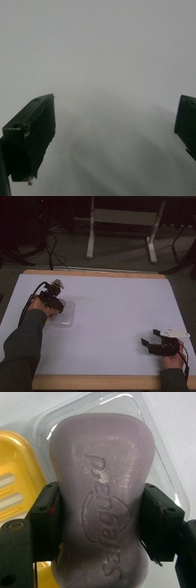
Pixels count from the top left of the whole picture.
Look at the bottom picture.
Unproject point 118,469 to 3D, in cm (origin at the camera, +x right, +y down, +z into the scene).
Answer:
(0.9, -0.9, 8.0)

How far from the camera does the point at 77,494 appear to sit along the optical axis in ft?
0.262

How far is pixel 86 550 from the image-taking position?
3.11 inches

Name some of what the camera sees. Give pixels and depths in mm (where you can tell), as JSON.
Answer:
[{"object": "purple soap bar", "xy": [102, 493], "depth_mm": 80}, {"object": "clear tray", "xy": [171, 478]}]

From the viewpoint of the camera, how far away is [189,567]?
2.72 inches

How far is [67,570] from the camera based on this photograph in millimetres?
81

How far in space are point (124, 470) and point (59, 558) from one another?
52mm

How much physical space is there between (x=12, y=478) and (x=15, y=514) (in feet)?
0.097

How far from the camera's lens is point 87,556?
7.9 centimetres

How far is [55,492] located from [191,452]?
0.447 ft

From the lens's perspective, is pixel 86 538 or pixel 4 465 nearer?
pixel 86 538

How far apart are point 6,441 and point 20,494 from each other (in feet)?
0.153

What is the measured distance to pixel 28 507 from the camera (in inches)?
5.65

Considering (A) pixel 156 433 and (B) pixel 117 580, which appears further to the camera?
(A) pixel 156 433

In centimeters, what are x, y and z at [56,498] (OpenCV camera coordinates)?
(-2.0, 0.4, 8.3)

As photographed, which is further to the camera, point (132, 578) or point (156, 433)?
point (156, 433)

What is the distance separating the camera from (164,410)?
16.0 cm

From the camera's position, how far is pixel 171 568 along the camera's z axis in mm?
171
